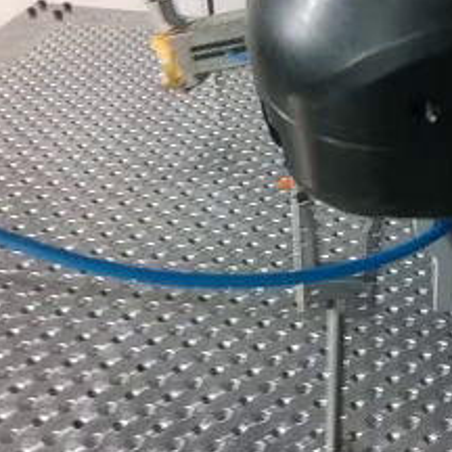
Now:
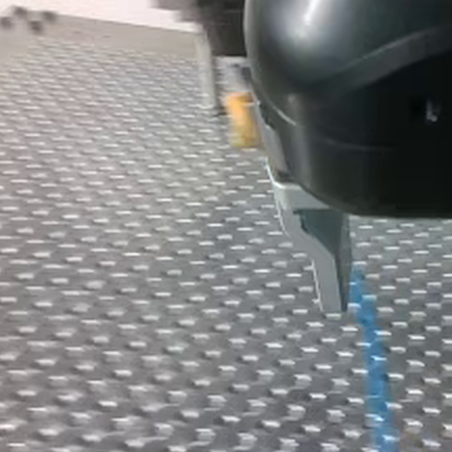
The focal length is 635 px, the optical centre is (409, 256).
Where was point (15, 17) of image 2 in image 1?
[39, 9]
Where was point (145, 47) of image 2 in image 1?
[152, 27]
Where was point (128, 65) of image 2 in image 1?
[141, 40]
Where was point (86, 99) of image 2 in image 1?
[113, 63]
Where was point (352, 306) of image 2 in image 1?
hidden
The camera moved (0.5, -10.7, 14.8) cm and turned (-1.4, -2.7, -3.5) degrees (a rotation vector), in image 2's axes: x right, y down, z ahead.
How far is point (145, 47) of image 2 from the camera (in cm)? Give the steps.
Match in image 1: (152, 27)
Lens distortion: small
Without the rotation = (152, 27) rotated by (1.4, 2.7, 3.5) degrees = (199, -1)
Disparity in x = 199 - 145 = 54 px
Pixels from centre = 199 - 409 = -210 px
Depth = (focal length · move right - pixels from centre · move ahead) / disparity = (635 · 0.5 - (-210) · 14.8) / 54 = (317.5 - (-3108)) / 54 = 3425.5 / 54 = 63.4 cm
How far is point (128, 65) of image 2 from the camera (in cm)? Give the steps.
Match in image 1: (141, 40)
Lens distortion: small
Without the rotation = (141, 40) rotated by (1.4, 2.7, 3.5) degrees = (187, 12)
Disparity in x = 187 - 128 = 59 px
Pixels from centre = 187 - 409 = -222 px
Depth = (focal length · move right - pixels from centre · move ahead) / disparity = (635 · 0.5 - (-222) · 14.8) / 59 = (317.5 - (-3285.6)) / 59 = 3603.1 / 59 = 61.1 cm
